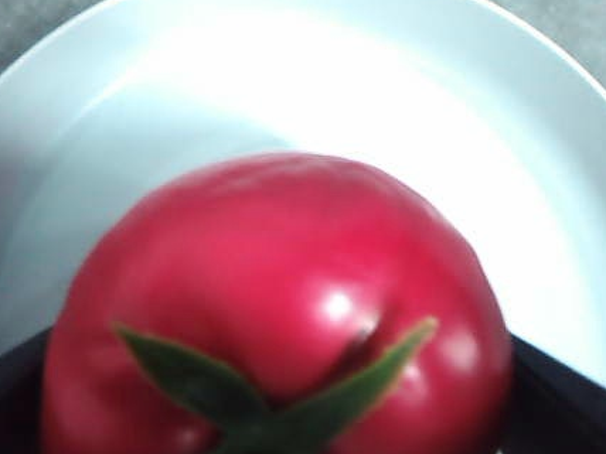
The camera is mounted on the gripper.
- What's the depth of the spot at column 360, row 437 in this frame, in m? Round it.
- 0.08 metres
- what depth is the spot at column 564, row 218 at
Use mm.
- 172 millimetres
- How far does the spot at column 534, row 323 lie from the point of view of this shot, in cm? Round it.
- 17 centimetres
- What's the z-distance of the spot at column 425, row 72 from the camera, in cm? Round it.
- 17 centimetres
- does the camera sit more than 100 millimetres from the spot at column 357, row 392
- nope
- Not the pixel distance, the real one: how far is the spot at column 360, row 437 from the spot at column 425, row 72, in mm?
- 113 millimetres
